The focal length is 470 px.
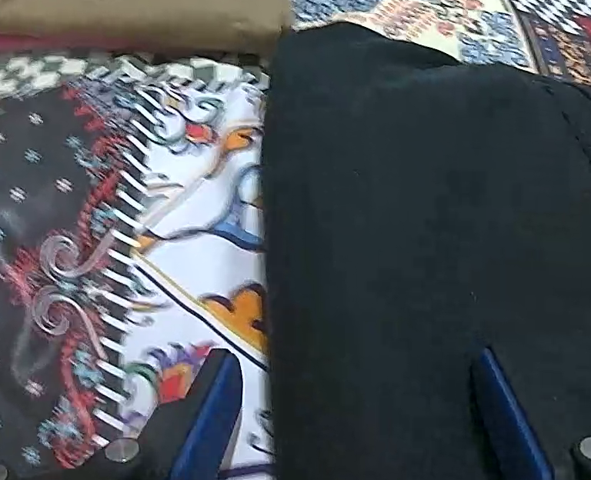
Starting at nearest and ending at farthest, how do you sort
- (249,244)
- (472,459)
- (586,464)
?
(586,464) < (472,459) < (249,244)

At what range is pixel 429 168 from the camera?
6.09 inches

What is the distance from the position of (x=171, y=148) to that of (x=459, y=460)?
0.195m

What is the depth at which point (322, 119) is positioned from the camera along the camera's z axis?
17.2 centimetres

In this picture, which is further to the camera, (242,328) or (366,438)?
(242,328)

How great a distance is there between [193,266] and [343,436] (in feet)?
0.350

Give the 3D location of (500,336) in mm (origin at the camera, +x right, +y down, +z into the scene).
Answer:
(56, 27, 119)

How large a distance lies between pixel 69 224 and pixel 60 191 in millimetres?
16

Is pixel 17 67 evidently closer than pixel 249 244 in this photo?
No

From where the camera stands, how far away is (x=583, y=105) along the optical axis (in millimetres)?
188

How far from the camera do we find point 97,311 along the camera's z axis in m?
0.175

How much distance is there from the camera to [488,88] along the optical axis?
178 millimetres

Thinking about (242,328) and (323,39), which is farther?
(323,39)

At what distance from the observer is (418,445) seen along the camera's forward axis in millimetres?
97

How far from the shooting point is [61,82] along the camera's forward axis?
24.7 centimetres

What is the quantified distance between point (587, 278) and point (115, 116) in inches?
8.77

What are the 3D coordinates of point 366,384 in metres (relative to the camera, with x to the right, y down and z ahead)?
(0.016, 0.035, 0.109)

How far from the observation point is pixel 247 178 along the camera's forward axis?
20.7 centimetres

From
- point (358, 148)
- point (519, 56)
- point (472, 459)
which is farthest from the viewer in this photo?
point (519, 56)

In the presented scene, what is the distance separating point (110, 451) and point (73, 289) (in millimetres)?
118

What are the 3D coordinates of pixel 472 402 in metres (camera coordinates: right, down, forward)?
(0.042, 0.040, 0.104)

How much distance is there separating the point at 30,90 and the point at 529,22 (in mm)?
346

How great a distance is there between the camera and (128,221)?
202 mm
